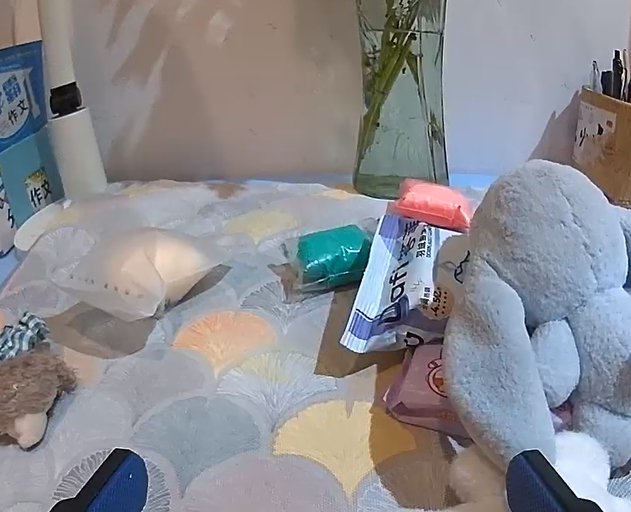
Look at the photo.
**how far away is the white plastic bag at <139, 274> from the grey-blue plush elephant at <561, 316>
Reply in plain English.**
20.0 cm or so.

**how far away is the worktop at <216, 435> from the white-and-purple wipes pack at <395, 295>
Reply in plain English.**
10.0 cm or so.

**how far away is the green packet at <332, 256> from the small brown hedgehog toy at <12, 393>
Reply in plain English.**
18.2 cm or so.

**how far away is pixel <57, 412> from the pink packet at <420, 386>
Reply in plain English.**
17.5 cm or so.

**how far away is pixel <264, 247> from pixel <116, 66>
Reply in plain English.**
30.0 cm or so.

